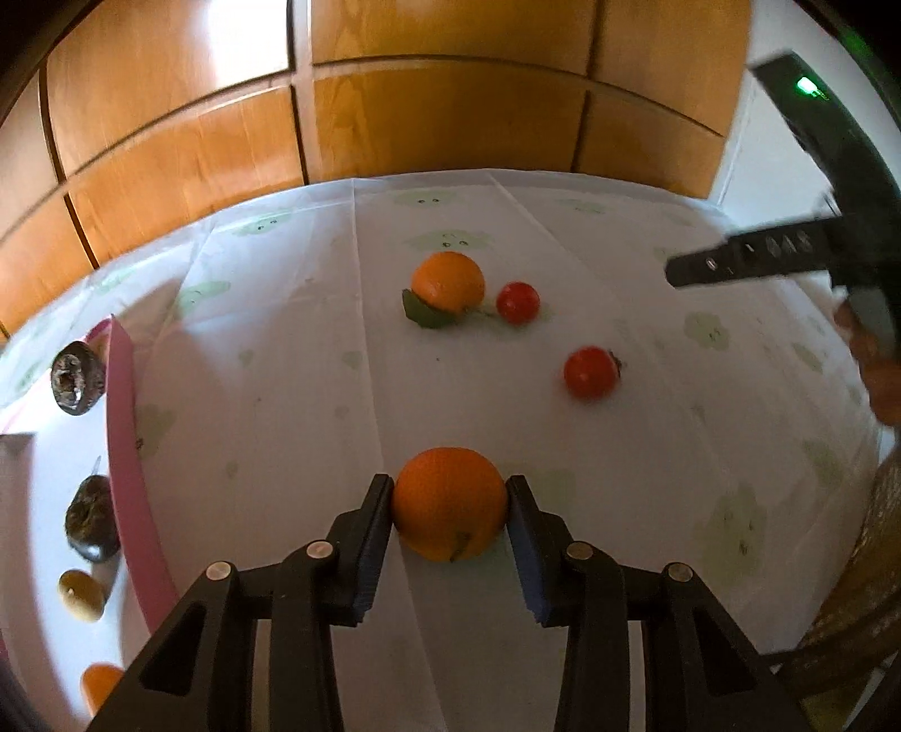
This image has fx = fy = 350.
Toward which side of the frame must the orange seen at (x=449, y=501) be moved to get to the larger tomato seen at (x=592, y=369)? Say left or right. right
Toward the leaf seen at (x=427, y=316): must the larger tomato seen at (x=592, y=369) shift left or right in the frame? left
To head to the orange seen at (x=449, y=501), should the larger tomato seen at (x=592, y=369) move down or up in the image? down
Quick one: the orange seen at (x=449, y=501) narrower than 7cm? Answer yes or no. Yes.
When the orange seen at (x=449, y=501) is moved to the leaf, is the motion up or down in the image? up
